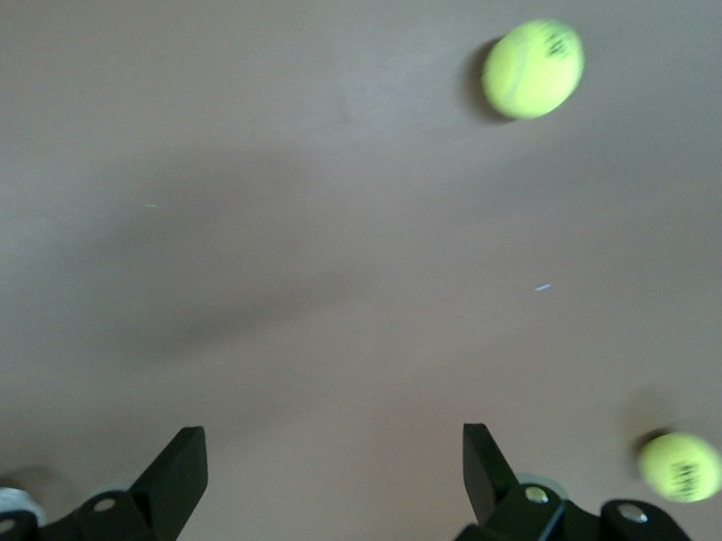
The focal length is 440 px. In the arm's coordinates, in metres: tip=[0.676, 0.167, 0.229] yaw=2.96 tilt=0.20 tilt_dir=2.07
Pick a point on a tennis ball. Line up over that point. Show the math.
Tennis ball: at (535, 67)
Spot straight below the gripper: (314, 269)
Error right in the picture ~ 0.162 m
Error up in the picture ~ 0.159 m
Picture right, in the arm's axes = (cos(yaw), sin(yaw)) = (cos(2.96), sin(2.96)) = (-0.984, 0.181)
Picture up, in the arm's axes = (-sin(yaw), cos(yaw)) = (-0.181, -0.984)
Move = error right * picture right + error up * picture up = 0.162 * (-0.984, 0.181) + 0.159 * (-0.181, -0.984) = (-0.188, -0.127) m
Target = tip + move = (0.676, 0.167) + (-0.188, -0.127) = (0.488, 0.040) m
Distance to move = sqrt((-0.188)**2 + (-0.127)**2) = 0.227 m
Lined up already (within 0.02 m)? 0.227 >= 0.02, so no
